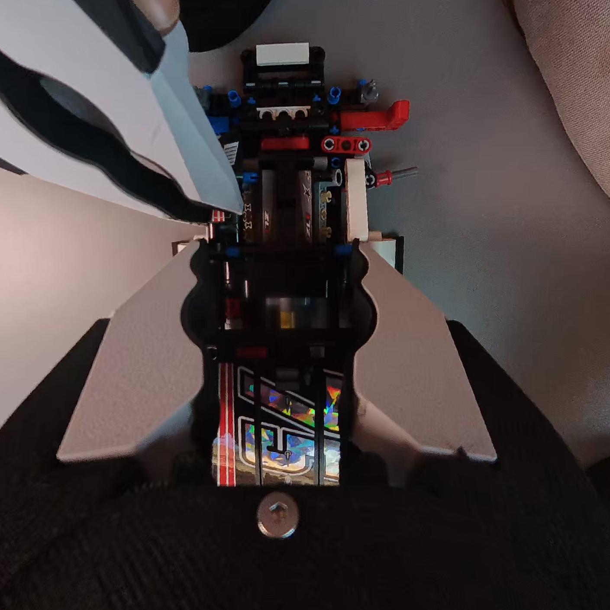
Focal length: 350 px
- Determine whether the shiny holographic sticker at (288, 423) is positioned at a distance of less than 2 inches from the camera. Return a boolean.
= false
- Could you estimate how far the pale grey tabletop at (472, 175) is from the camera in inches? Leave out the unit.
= 7.6
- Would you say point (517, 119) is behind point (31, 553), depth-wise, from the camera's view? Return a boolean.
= true
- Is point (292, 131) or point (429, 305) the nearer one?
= point (429, 305)
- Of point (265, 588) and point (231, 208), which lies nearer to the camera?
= point (265, 588)
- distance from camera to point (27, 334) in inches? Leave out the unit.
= 7.9
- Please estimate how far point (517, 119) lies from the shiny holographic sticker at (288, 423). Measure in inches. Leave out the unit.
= 7.6
